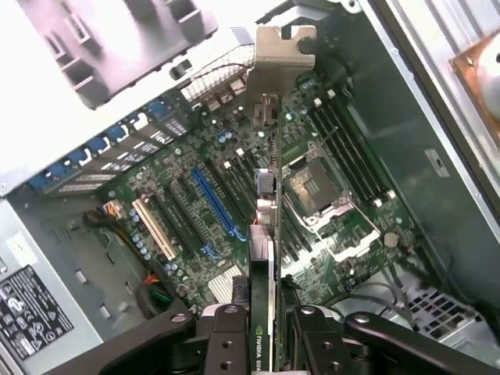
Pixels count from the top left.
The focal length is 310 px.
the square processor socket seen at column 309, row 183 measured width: 4.6 centimeters.
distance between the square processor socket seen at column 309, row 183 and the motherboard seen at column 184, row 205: 16.2 centimeters.
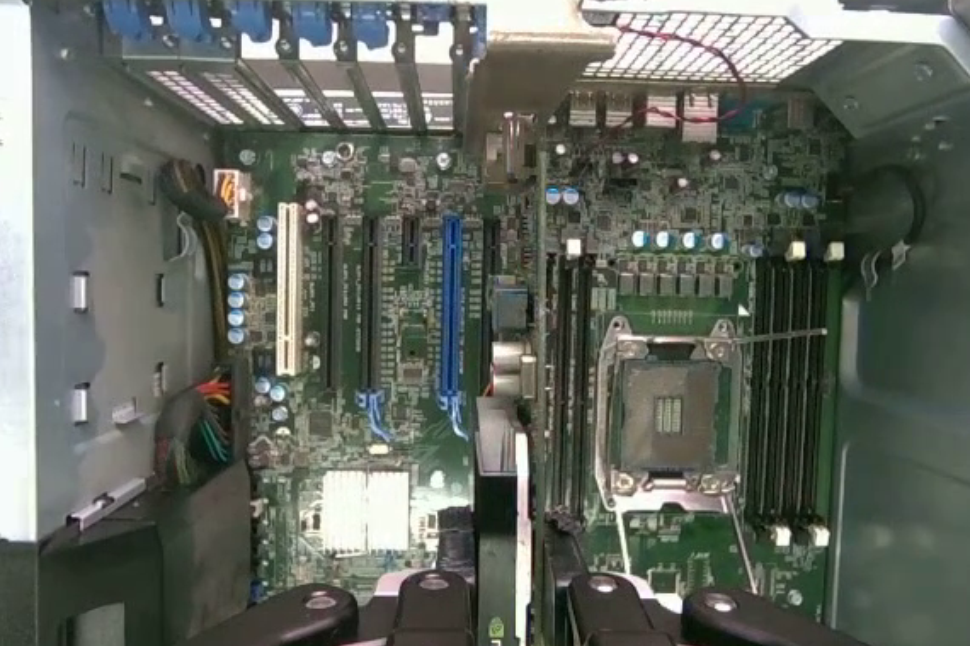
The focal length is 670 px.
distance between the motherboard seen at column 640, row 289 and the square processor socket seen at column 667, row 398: 5.9 centimeters.
